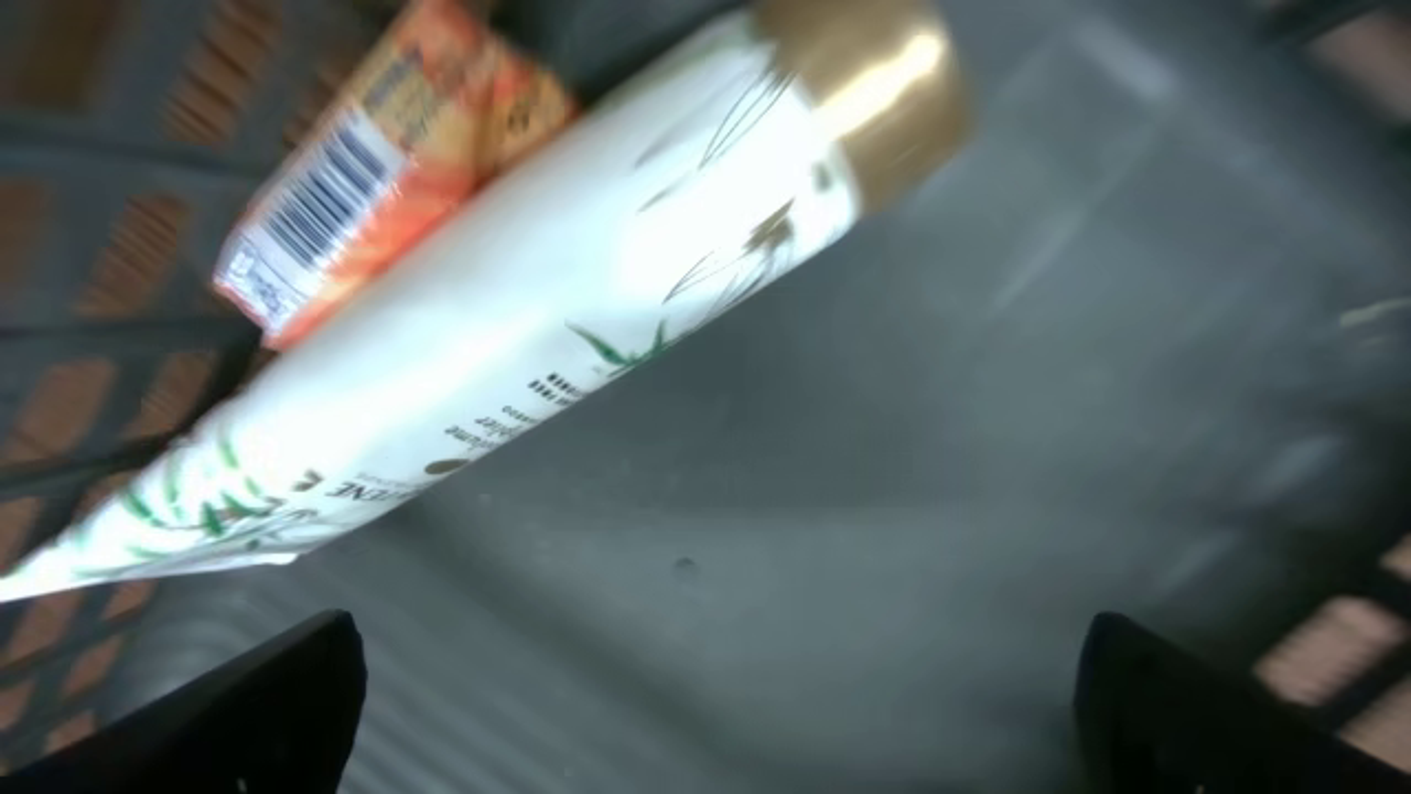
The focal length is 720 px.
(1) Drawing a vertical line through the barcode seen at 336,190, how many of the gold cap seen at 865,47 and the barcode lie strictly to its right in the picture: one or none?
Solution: one
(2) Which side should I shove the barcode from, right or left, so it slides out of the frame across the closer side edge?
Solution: right
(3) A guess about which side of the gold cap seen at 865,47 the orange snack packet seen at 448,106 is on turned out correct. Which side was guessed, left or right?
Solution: left
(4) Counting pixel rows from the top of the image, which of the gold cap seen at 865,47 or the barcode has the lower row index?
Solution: the gold cap
